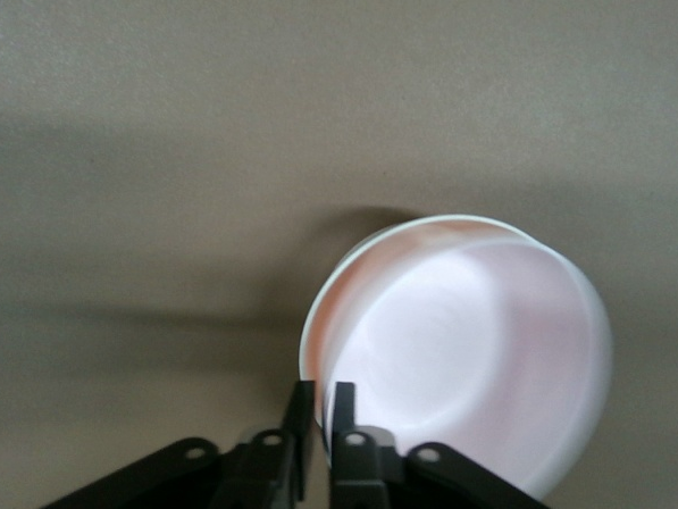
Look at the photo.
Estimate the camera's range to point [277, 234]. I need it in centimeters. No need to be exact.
Roughly 20 centimeters.

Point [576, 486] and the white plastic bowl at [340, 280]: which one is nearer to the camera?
Going with the white plastic bowl at [340, 280].

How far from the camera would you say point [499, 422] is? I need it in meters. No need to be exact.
I'd estimate 0.20 meters.

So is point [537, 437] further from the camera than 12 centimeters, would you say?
yes

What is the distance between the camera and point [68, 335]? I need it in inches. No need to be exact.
8 inches, roughly.

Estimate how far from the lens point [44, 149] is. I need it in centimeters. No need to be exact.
About 18 centimeters.

